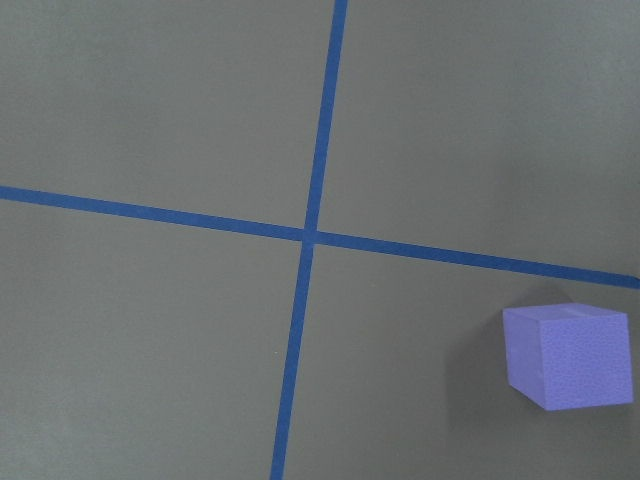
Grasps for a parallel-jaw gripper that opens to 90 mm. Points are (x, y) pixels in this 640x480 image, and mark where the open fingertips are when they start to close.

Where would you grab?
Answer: [[504, 357], [610, 297]]

